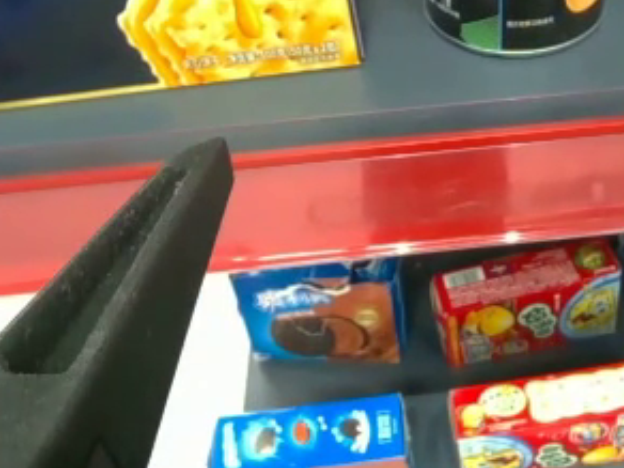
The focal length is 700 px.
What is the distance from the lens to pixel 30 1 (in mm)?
255

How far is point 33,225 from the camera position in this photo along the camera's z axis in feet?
0.904

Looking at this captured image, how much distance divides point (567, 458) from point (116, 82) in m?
0.447

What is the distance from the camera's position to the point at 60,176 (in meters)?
0.267

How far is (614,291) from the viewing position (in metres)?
0.577

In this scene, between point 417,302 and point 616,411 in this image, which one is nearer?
point 616,411

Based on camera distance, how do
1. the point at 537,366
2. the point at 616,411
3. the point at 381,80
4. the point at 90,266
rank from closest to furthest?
1. the point at 90,266
2. the point at 381,80
3. the point at 616,411
4. the point at 537,366

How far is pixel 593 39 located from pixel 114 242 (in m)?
0.216

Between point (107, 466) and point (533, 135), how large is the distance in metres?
0.187

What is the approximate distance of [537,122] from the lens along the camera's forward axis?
0.778ft

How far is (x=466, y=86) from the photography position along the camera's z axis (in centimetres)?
25.2

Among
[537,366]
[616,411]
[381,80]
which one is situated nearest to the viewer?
[381,80]

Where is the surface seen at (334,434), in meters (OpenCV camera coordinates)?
(0.019, 0.152, 0.539)

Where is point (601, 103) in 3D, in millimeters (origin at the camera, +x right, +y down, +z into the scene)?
(105, -47, 237)

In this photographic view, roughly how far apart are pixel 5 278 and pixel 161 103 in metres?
0.089

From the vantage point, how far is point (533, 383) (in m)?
0.522

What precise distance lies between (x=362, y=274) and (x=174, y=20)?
366 mm

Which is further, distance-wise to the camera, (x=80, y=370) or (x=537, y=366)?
(x=537, y=366)

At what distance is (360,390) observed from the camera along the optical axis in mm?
648

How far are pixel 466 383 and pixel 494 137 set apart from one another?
43.6cm

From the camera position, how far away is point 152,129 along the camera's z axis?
0.884 ft

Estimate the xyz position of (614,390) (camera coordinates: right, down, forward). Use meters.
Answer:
(0.230, 0.120, 0.504)
